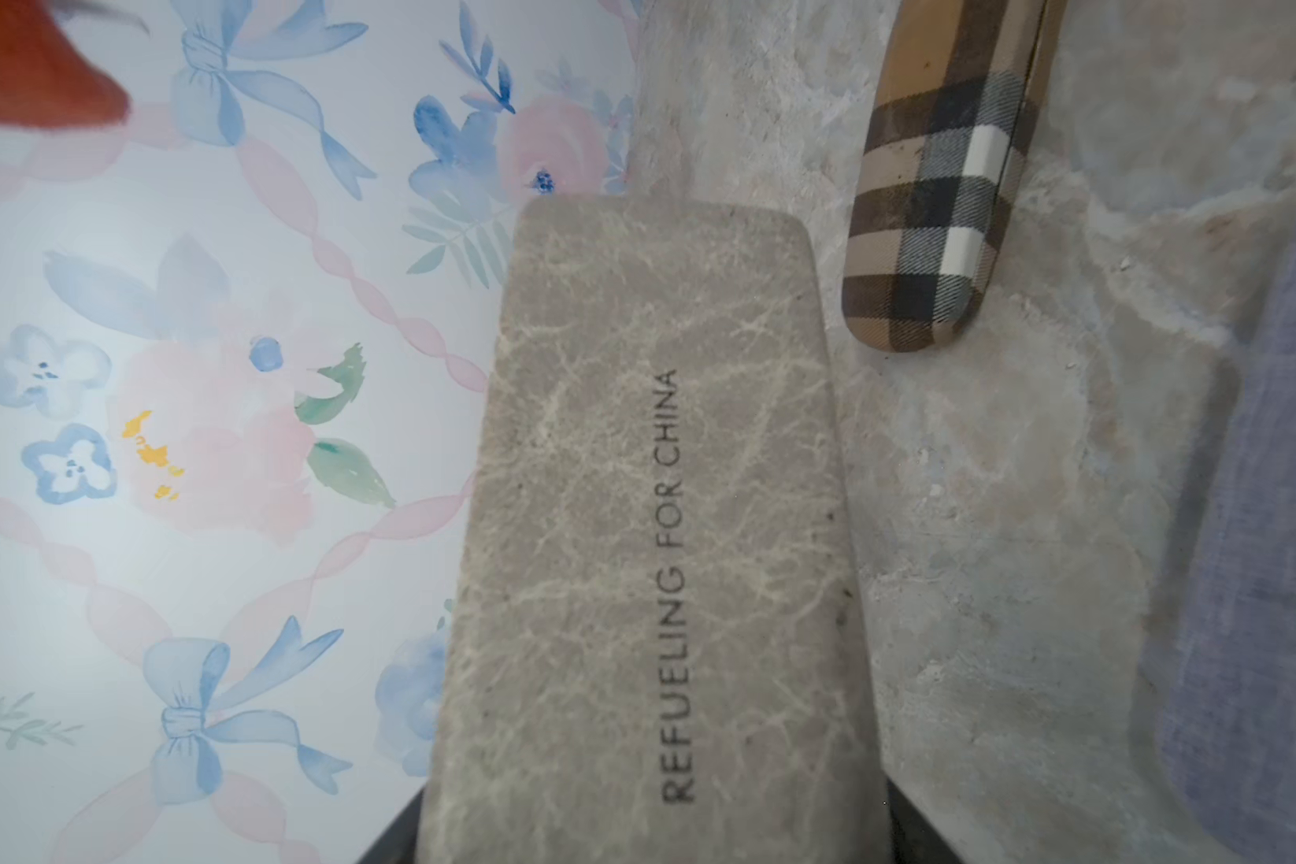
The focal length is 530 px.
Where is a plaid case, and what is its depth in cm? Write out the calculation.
Location: (968, 50)
Edges: (864, 150), (1016, 184)
Span in pixels = sqrt((1016 - 864)^2 + (184 - 150)^2) = 156 px
True span: about 6.4 cm
Depth = focal length * true span / span in pixels = 530 * 6.4 / 156 = 21.7 cm
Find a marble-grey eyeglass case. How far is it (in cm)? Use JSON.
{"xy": [658, 789], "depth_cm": 6.8}
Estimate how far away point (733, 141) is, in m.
0.41
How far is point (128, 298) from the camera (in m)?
0.46
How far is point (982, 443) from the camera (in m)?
0.22
